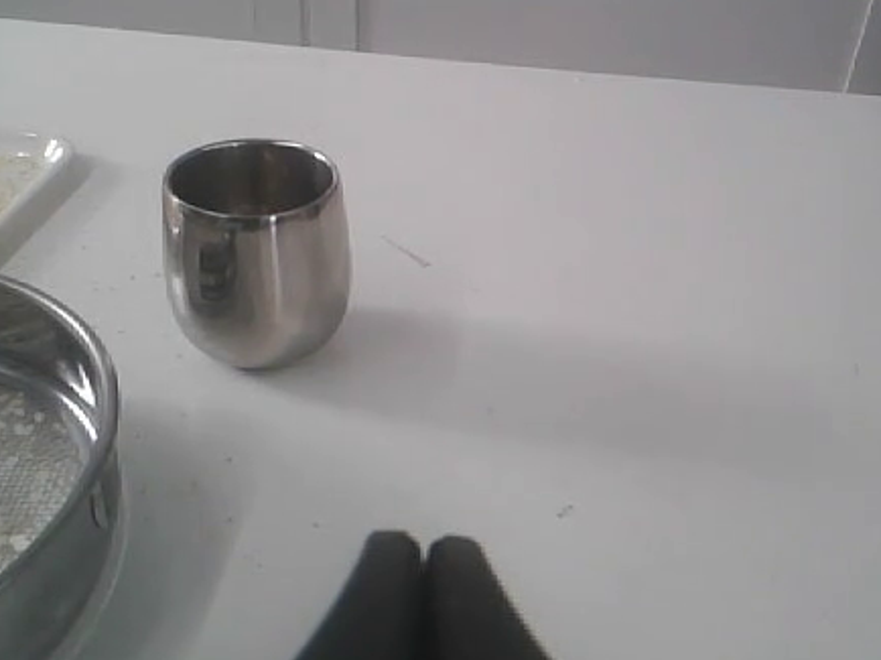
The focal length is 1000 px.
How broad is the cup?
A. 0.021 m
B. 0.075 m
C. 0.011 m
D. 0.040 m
B.
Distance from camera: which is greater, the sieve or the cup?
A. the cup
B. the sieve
A.
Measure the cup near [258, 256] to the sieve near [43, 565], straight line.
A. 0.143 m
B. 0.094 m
A.
